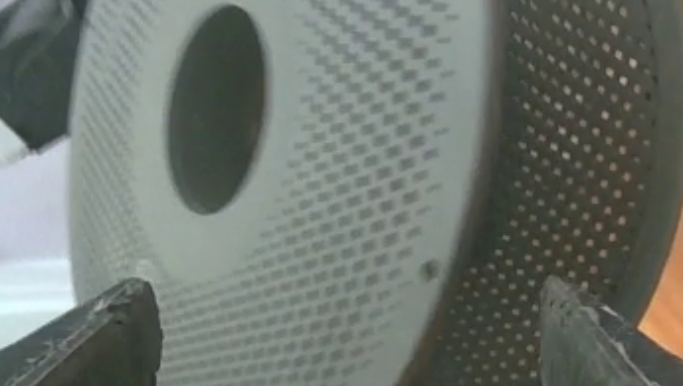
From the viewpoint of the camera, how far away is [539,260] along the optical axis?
20.5 cm

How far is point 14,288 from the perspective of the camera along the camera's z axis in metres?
0.528

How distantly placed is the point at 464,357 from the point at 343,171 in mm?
76

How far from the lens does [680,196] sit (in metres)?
0.180

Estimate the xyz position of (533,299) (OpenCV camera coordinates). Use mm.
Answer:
(47, 26, 205)

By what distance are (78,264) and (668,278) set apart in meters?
0.337

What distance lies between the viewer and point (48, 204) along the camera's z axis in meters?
0.830

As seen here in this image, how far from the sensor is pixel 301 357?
0.584 feet

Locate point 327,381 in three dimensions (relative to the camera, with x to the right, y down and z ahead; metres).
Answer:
(-0.003, 0.038, 0.170)

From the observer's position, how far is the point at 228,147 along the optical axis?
0.236 metres

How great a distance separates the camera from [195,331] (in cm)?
21.7

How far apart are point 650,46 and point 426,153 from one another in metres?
0.069

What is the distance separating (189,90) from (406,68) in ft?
0.326

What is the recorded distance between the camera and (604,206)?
0.631 feet

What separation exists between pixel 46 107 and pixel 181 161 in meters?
0.216

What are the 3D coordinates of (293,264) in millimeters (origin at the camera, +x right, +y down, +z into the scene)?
(-10, 15, 183)

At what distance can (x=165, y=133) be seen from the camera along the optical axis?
0.242 meters
